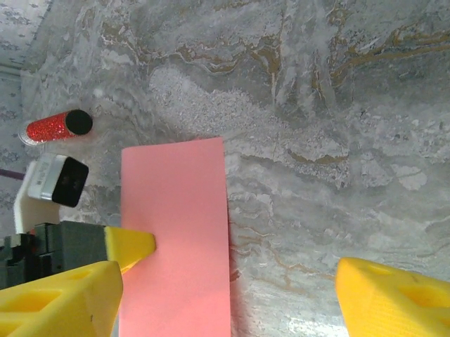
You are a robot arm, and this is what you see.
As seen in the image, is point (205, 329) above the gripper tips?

No.

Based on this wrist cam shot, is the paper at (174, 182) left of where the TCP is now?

yes

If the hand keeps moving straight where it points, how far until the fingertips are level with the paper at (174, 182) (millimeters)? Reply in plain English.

Along the gripper's pointing direction, the paper at (174, 182) lies ahead of the fingertips by 157 millimeters.

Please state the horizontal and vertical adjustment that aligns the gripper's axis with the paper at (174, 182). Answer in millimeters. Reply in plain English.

The in-plane displacement from the gripper axis to the paper at (174, 182) amounts to 49 millimeters left and 49 millimeters down.

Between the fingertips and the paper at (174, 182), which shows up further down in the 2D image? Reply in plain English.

The fingertips are further down in the 2D image.

